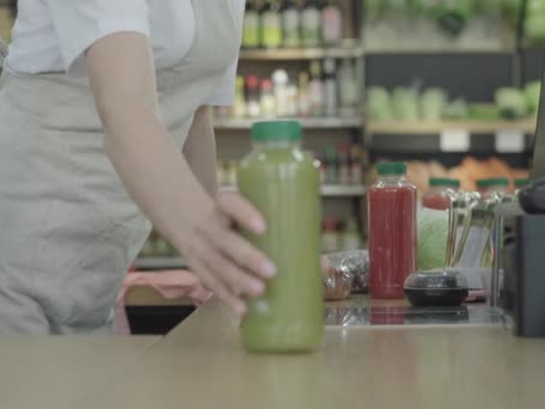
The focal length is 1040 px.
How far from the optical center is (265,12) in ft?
17.9

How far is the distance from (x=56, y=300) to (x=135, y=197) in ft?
2.64

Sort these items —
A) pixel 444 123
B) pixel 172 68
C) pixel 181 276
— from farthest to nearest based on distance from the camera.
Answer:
pixel 444 123 → pixel 181 276 → pixel 172 68

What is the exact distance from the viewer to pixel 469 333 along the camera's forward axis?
1.16 metres

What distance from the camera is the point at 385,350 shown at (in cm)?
102

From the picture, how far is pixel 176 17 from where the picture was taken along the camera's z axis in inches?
60.5

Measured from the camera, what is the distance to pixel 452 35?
5.69 metres

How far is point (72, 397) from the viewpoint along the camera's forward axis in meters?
0.82

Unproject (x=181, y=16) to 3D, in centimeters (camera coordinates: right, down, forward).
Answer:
(-14, -28, 154)

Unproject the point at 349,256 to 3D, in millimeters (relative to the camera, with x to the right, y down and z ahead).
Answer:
(144, 97, 1936)

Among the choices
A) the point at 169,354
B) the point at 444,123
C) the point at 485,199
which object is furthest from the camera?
the point at 444,123

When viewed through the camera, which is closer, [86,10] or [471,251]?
[86,10]

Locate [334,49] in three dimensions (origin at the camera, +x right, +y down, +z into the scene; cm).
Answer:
(32, -81, 541)

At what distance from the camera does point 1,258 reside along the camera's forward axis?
1.74m

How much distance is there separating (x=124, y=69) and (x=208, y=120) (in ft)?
3.32

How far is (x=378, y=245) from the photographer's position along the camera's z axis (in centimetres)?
176

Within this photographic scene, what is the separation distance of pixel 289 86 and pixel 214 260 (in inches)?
181

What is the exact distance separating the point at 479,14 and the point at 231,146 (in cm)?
155

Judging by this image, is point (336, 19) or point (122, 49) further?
point (336, 19)

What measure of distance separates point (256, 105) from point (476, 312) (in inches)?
162

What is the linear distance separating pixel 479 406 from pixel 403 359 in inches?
9.0

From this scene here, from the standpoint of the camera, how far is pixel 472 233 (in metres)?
1.95

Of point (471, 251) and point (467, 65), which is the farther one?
point (467, 65)
